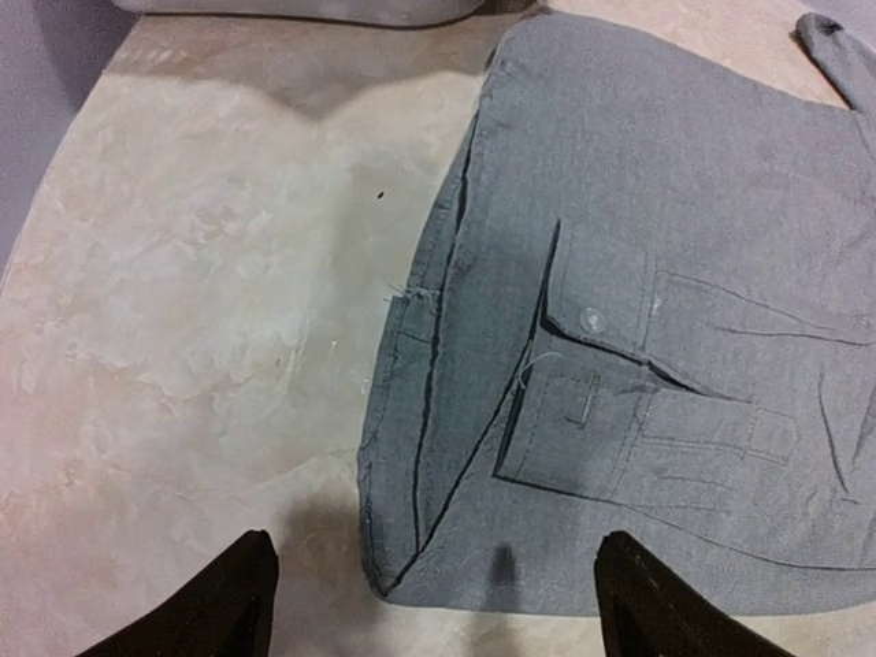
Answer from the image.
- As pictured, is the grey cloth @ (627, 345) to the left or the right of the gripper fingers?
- Right
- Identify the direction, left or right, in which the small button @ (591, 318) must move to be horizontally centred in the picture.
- Left
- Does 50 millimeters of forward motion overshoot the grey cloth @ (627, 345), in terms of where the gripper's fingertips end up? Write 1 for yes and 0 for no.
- 0
